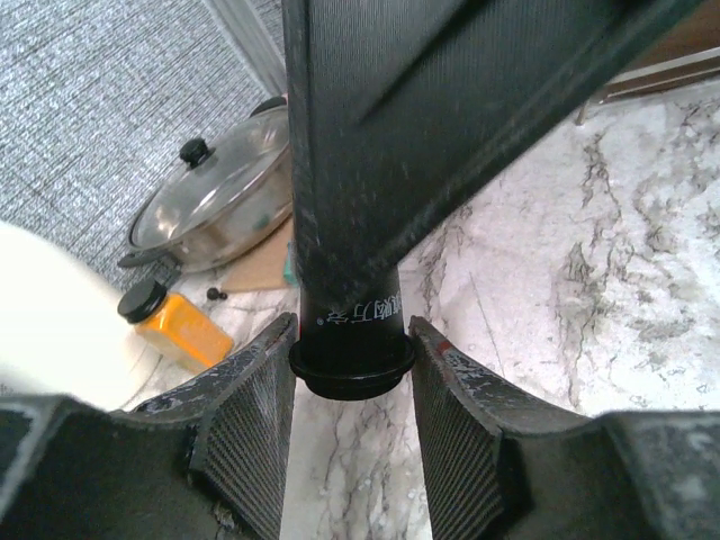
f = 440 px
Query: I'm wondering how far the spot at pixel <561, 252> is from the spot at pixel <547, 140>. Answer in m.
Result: 0.158 meters
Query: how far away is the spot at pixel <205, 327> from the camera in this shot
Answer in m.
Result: 0.416 meters
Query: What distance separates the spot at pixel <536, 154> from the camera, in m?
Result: 0.436 meters
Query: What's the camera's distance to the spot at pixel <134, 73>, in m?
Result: 0.620 meters
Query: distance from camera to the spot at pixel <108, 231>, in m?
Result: 0.598 meters
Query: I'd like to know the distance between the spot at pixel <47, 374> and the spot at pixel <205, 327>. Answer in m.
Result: 0.153 meters
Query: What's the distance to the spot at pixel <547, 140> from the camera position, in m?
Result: 0.443 meters
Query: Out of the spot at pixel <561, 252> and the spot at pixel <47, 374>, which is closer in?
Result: The spot at pixel <561, 252>
